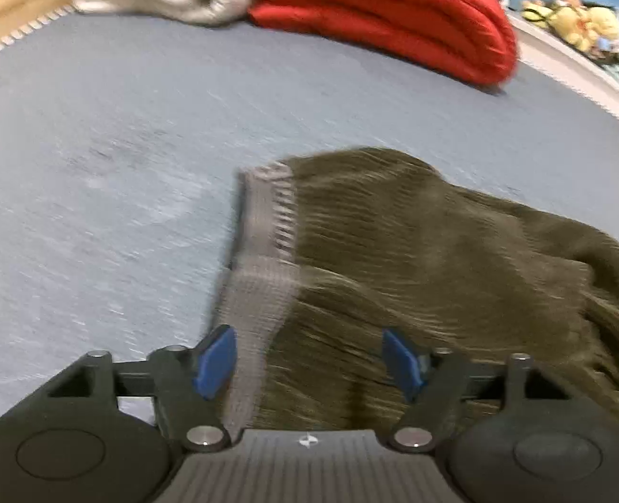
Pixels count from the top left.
camera-to-pixel [533, 478] distance	43 mm.
camera-nearest of pixel [575, 456] and pixel [417, 22]	Pixel [575, 456].
pixel [176, 241] range from camera	281 mm.
pixel [25, 224] depth (from camera)	257 mm.
measured depth of pixel [292, 232]	250 mm.
camera range to pixel [440, 162]	425 mm.
